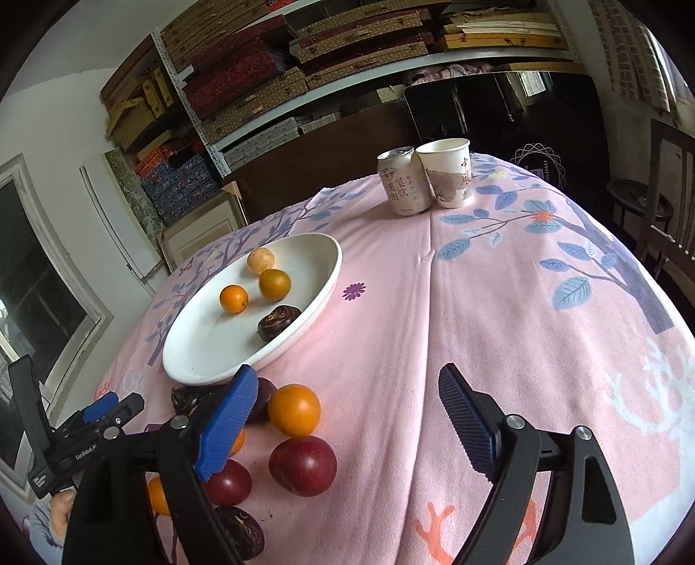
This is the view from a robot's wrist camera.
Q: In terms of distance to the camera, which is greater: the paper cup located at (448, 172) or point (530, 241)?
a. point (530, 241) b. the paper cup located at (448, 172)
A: b. the paper cup located at (448, 172)
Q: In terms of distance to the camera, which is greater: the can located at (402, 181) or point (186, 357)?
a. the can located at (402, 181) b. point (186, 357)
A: a. the can located at (402, 181)
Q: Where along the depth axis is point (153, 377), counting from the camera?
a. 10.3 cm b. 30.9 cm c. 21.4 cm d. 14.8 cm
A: b. 30.9 cm
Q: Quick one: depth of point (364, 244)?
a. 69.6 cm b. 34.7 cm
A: b. 34.7 cm
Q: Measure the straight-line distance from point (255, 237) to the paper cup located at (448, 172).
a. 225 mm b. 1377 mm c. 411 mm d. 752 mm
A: c. 411 mm
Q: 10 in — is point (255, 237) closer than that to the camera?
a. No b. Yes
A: a. No
